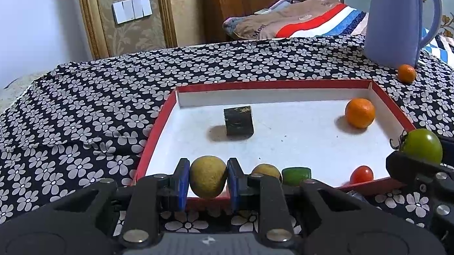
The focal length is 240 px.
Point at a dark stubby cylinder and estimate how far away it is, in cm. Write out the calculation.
Position in the image: (238, 122)
Opposite edges: (237, 107), (240, 138)
Apparent size = sqrt((240 - 237)**2 + (138 - 107)**2) = 31 px
True size ~ 4.0 cm
Distance from the camera = focal length * true size / apparent size = 240 * 4.0 / 31 = 31.0 cm
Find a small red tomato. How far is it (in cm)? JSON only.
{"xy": [361, 175], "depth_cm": 19.6}
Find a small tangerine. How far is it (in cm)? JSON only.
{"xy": [406, 73], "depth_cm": 37.3}
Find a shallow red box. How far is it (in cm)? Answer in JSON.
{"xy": [158, 130], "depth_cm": 28.8}
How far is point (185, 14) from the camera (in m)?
1.194
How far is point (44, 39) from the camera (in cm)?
79.9
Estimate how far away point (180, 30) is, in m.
1.198
